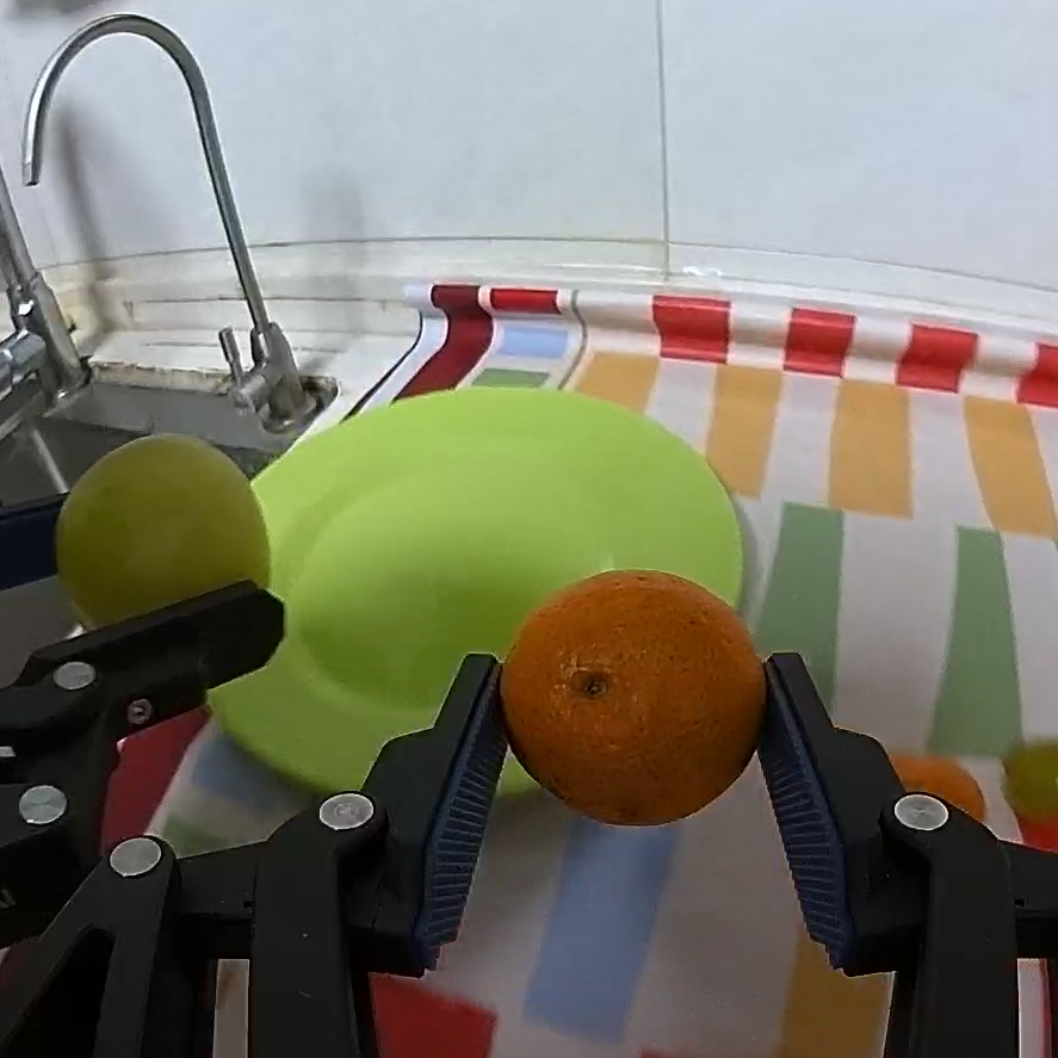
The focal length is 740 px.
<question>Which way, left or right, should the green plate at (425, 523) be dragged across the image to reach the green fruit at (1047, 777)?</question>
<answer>right</answer>
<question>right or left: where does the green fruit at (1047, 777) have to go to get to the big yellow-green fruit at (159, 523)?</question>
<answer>left</answer>
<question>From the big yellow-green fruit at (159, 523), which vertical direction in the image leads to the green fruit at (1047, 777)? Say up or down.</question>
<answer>down</answer>
